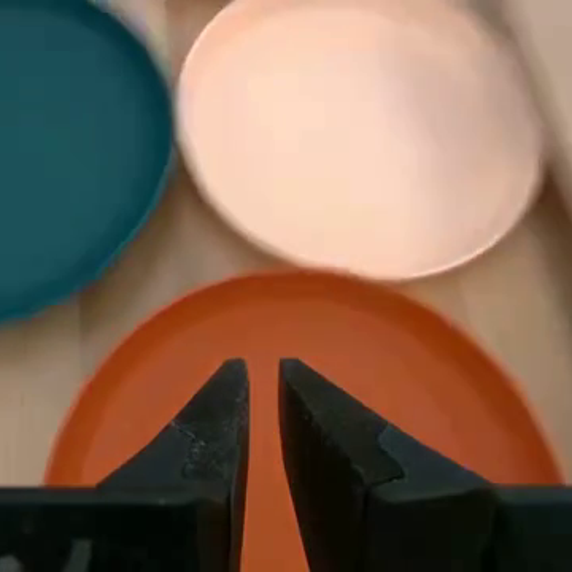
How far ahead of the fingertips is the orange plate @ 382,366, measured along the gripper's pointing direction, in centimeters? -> Approx. 10.2 centimeters.
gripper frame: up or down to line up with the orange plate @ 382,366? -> Move down.
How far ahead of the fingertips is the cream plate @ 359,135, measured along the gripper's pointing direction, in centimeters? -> Approx. 17.7 centimeters.
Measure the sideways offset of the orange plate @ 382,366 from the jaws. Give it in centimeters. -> Just about 6.0 centimeters right.
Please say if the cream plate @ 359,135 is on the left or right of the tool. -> Right, I think.
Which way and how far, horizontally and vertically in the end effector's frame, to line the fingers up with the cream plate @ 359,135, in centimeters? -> You'd move 6.1 centimeters right and 3.7 centimeters up.
